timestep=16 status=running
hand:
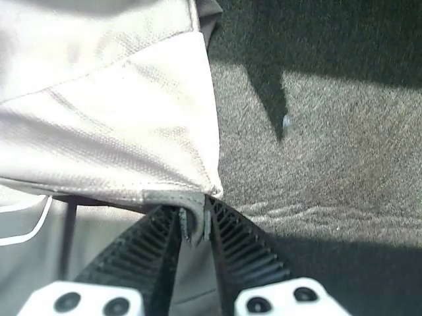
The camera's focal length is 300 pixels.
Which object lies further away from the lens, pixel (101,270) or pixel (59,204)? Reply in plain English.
Pixel (59,204) is the farther one.
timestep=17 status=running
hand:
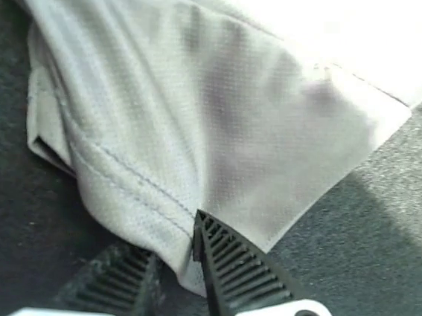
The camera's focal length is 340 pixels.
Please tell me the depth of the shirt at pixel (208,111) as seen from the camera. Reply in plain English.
About 12.0 cm from the camera.
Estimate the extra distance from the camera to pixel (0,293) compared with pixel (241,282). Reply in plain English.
By about 3.4 cm.
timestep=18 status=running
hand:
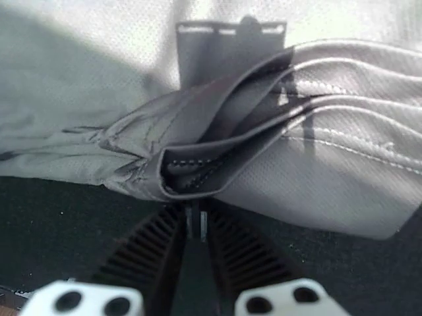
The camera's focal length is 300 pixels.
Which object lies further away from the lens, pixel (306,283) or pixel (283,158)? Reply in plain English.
Pixel (283,158) is the farther one.
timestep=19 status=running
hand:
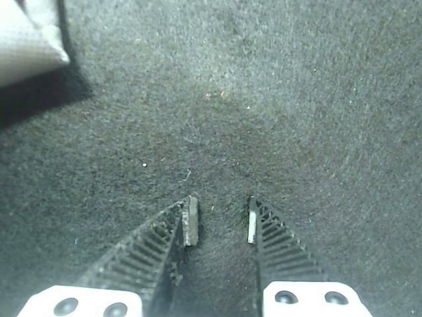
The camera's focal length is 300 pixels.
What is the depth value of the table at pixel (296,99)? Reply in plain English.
14.5 cm from the camera.
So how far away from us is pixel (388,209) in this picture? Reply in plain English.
Approximately 15.6 cm.
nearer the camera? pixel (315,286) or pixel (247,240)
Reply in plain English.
Pixel (315,286) is the nearer one.
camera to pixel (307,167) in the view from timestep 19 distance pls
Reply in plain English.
Its depth is about 14.9 cm.
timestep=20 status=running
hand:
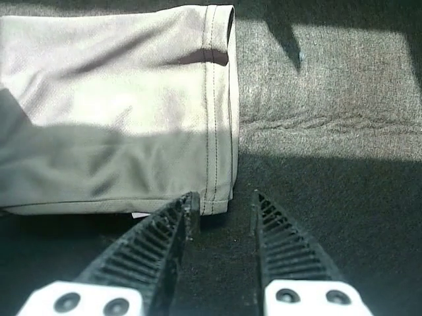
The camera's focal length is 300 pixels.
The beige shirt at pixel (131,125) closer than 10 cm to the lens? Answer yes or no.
No
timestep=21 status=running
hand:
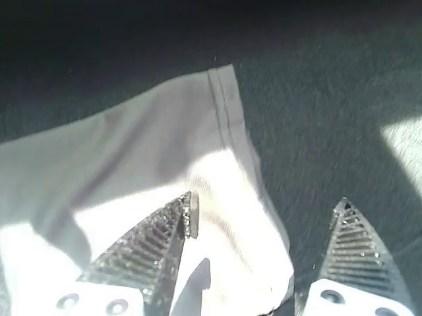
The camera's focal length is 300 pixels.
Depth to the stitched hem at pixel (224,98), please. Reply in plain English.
Maybe 26.0 cm.
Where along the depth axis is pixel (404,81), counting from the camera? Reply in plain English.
28.8 cm, roughly.
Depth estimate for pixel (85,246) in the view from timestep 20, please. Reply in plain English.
Pixel (85,246) in the view from timestep 20 sits about 23.3 cm away.
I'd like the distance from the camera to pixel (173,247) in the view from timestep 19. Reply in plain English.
It's 11.3 cm away.
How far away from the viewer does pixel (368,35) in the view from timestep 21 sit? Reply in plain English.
Depth: 29.8 cm.
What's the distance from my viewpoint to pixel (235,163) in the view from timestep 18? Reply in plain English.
Somewhere near 12.9 cm.
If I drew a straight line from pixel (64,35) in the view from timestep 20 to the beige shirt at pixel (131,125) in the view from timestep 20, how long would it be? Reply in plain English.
~9.5 cm
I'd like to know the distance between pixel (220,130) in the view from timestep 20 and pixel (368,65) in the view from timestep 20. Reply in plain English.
Best guess: 15.3 cm.
